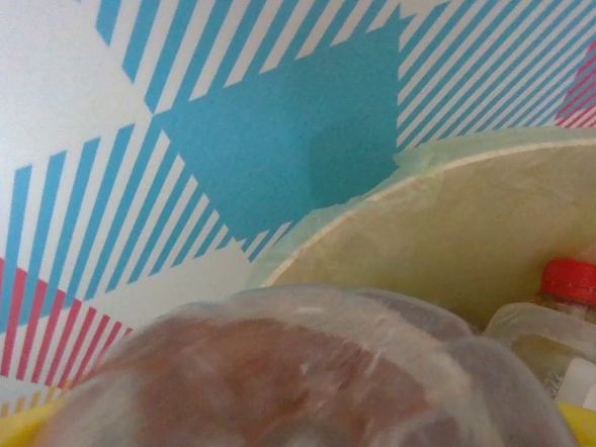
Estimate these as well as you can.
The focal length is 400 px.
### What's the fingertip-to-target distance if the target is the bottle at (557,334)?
~8.9 cm

